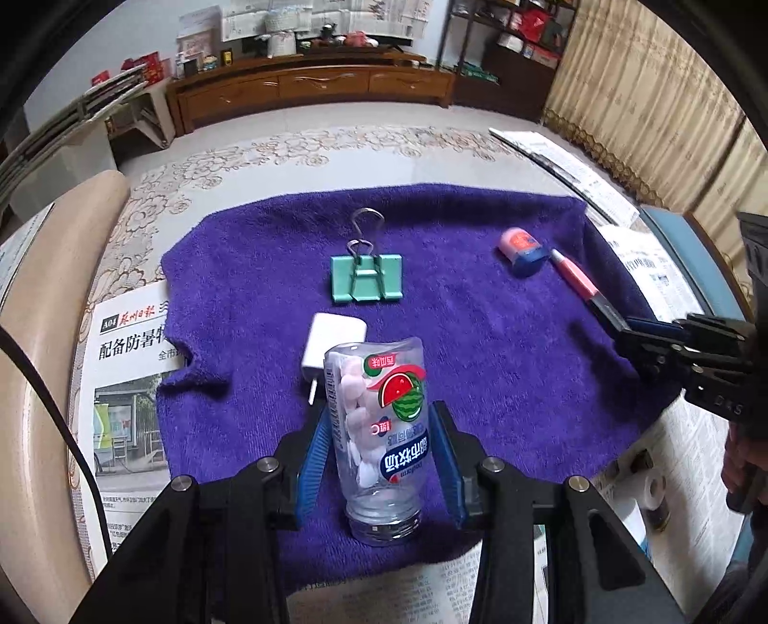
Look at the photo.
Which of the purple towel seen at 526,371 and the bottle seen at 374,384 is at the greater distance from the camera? purple towel
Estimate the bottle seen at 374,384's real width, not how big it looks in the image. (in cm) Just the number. 3.3
